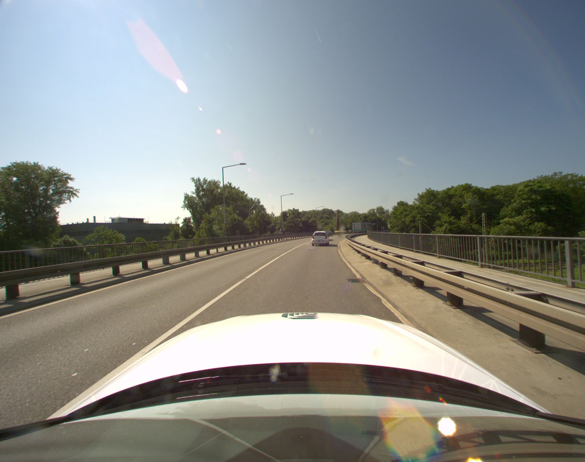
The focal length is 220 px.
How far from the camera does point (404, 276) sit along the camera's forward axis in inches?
246

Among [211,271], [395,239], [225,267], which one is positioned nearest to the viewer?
[211,271]

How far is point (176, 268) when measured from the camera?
934 centimetres

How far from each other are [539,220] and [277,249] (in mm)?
83150

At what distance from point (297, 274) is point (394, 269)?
3068 millimetres

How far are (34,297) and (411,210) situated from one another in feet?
278

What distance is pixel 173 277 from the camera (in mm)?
7559

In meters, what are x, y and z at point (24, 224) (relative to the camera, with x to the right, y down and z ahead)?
(-73.41, -1.37, 59.08)

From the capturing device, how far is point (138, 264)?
10.1m

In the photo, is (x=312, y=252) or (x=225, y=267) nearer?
(x=225, y=267)

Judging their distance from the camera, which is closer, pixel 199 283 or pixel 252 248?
pixel 199 283

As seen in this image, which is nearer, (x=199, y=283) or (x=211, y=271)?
(x=199, y=283)

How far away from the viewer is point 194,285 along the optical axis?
246 inches

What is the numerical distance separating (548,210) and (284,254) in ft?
282

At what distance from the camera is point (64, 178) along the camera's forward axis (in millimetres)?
76635

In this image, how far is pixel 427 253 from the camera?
1066cm

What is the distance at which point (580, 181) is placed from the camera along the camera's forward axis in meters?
66.8

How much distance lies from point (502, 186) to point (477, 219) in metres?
14.6

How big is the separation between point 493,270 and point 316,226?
63521 millimetres

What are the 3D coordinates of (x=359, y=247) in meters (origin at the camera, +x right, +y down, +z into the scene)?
(3.21, 0.89, 11.15)

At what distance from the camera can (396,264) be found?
226 inches

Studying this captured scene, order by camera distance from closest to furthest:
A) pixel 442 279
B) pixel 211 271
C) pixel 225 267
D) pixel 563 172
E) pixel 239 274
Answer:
pixel 442 279
pixel 239 274
pixel 211 271
pixel 225 267
pixel 563 172

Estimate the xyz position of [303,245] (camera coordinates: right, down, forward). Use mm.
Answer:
(695, 1604, 22534)
